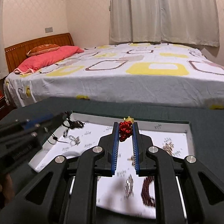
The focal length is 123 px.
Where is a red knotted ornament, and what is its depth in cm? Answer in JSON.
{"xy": [125, 132], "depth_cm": 12.1}
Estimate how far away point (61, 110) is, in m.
0.436
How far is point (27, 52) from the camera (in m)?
1.161
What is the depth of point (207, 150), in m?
0.212
